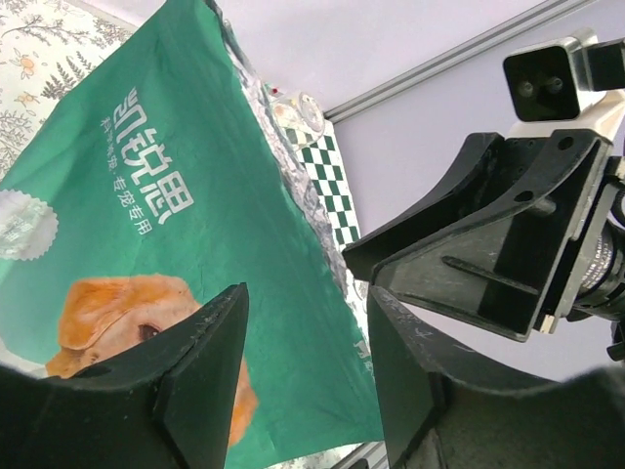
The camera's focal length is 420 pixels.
### how far left-right is the teal bag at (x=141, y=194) relative to the hand
Give it in inches.
Best guess: 3.0 inches left.

### tcp to the teal bag along the approach axis, how far
Give it in inches.
Roughly 2.3 inches ahead of the tips.

